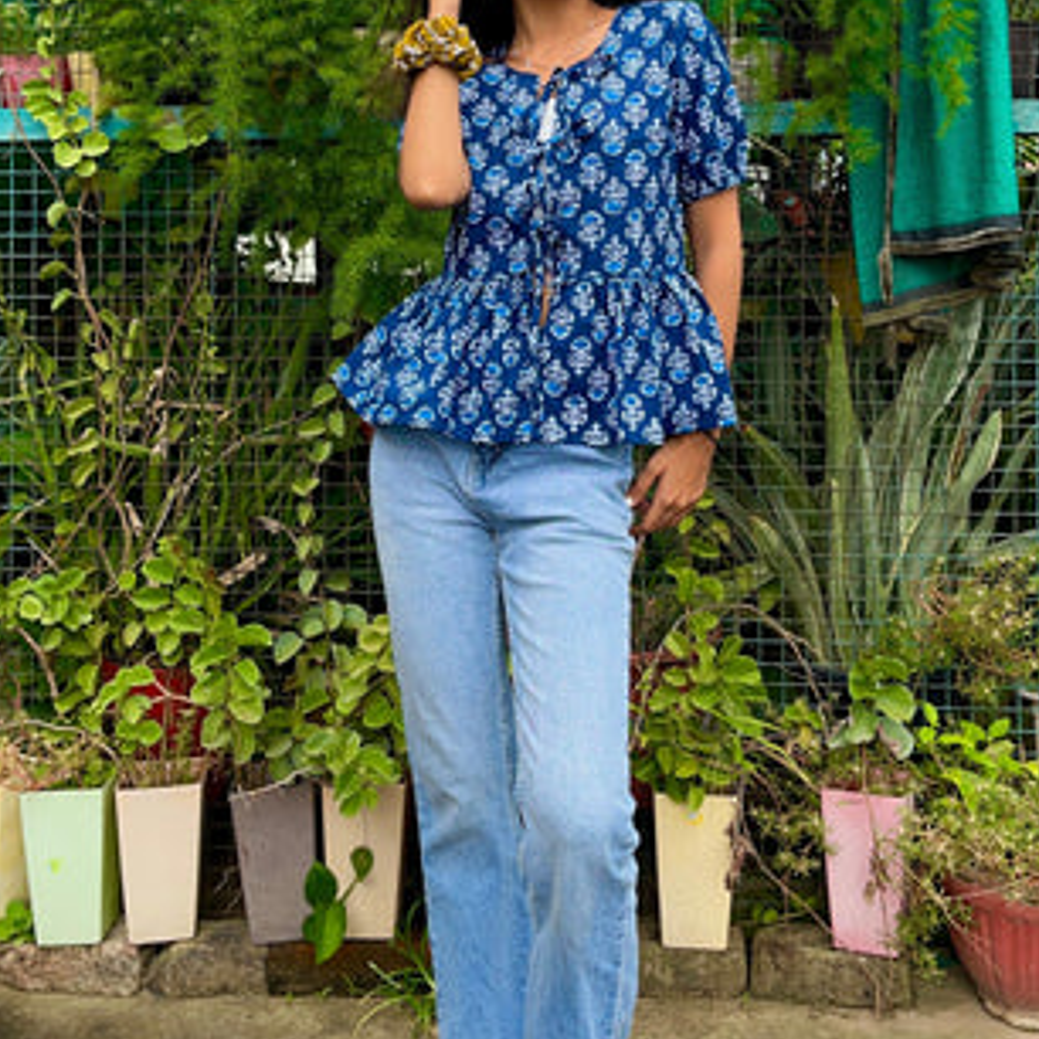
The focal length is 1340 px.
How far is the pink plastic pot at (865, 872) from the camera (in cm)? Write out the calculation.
Endpoints: (866, 792), (854, 954)
Physical size ≈ 32.1 cm
Size in pixels = sqrt((866 - 854)^2 + (954 - 792)^2) = 162 px
Depth = focal length * physical size / size in pixels = 1340 * 32.1 / 162 = 265.5 cm
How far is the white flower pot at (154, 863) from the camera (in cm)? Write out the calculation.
Endpoints: (157, 785), (167, 944)
Physical size ≈ 32.5 cm
Size in pixels = sqrt((167 - 157)^2 + (944 - 785)^2) = 159 px
Depth = focal length * physical size / size in pixels = 1340 * 32.5 / 159 = 273.9 cm
